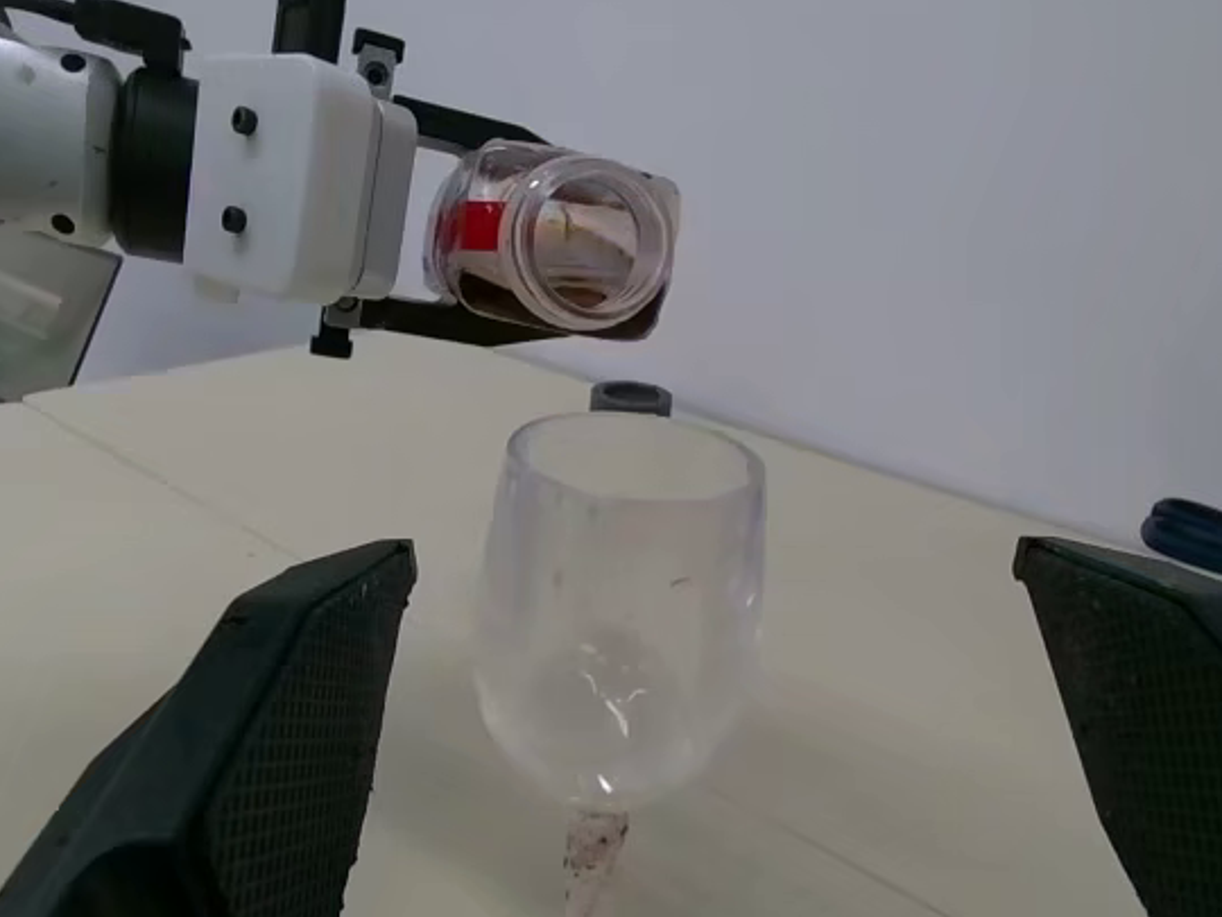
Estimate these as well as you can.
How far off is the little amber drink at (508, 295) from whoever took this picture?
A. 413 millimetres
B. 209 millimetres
B.
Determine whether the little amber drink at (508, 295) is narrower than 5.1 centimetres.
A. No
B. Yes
B.
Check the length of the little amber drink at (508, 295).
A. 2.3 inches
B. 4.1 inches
A.
